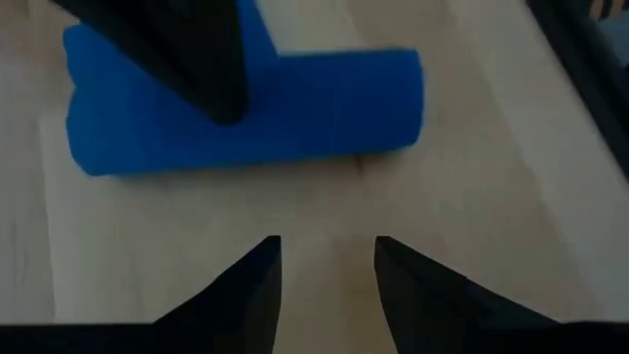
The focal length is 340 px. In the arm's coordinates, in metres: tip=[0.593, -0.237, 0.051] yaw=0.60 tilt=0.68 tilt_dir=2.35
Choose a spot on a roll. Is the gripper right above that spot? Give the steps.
Roll: at (317, 109)
Going straight down, the gripper lands at: (335, 262)
Offset right in the picture ≈ -0.003 m
Offset up in the picture ≈ 0.054 m
Picture right, in the arm's axes = (cos(yaw), sin(yaw)) = (cos(0.60), sin(0.60)) = (0.825, 0.565)
Picture up, in the arm's axes = (-sin(yaw), cos(yaw)) = (-0.565, 0.825)
Move = offset right × picture right + offset up × picture up = -0.003 × (0.825, 0.565) + 0.054 × (-0.565, 0.825) = (-0.033, 0.043) m
Goal = tip + move = (0.593, -0.237) + (-0.033, 0.043) = (0.560, -0.194) m
Distance to move = √((-0.033)² + 0.043²) = 0.054 m
Lined up (within 0.02 m)? 0.054 ≥ 0.02, so no
